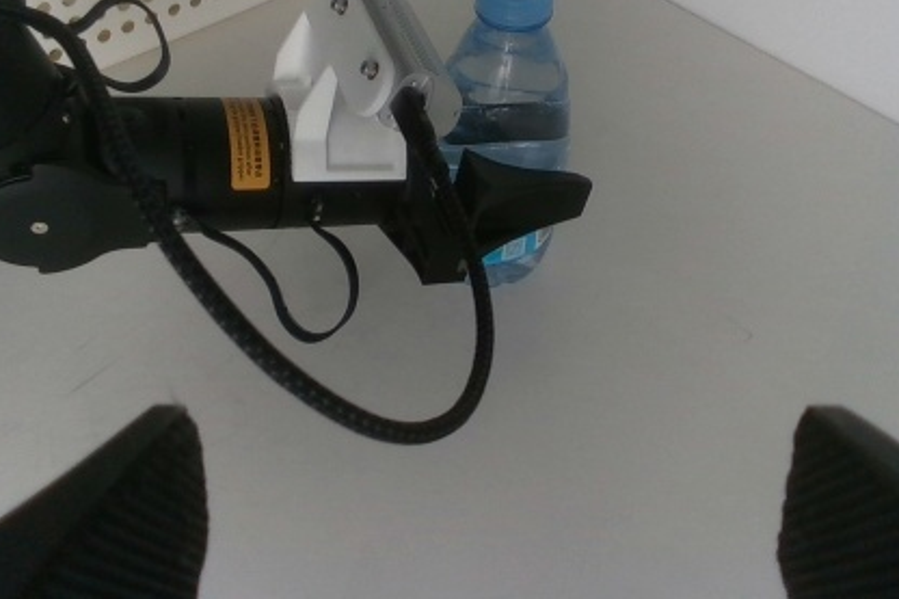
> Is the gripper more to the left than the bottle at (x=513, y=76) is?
yes
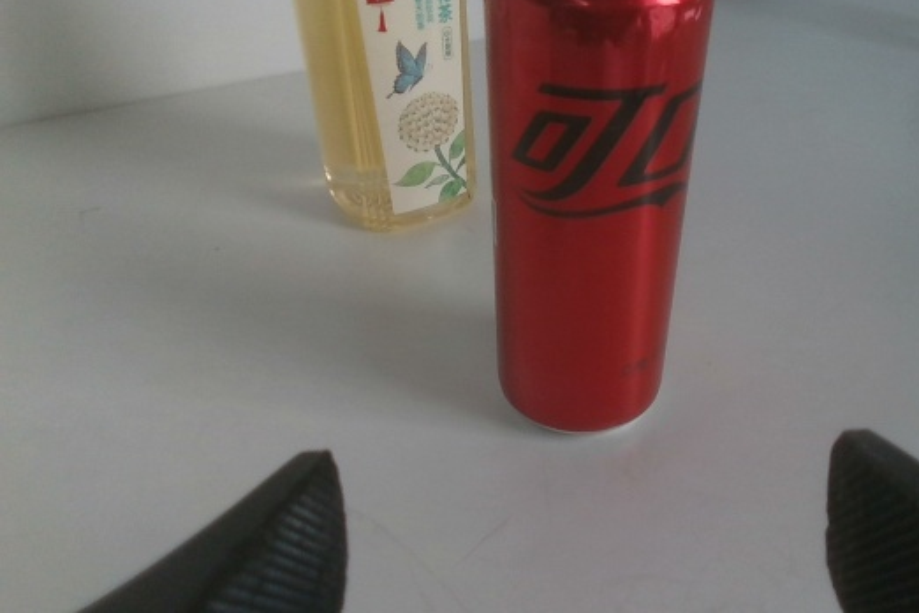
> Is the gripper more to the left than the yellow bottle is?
no
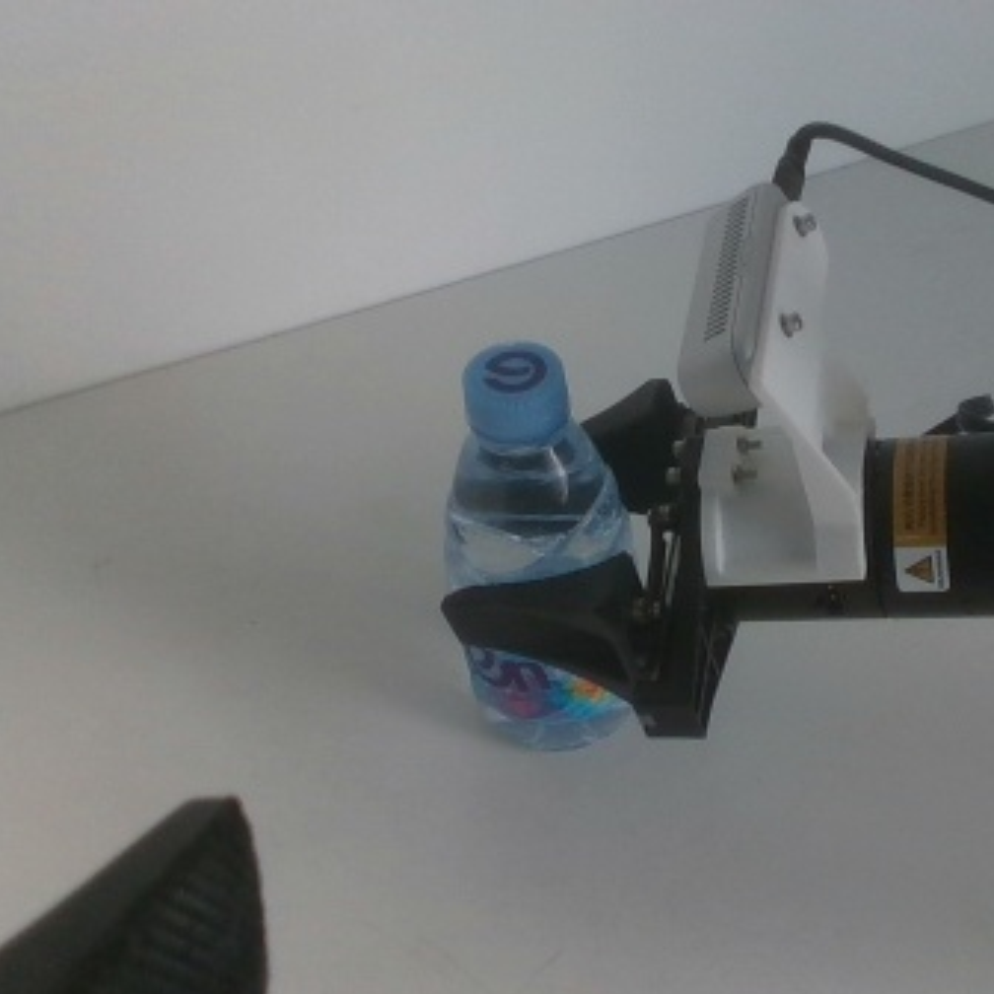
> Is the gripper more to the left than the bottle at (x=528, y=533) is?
no
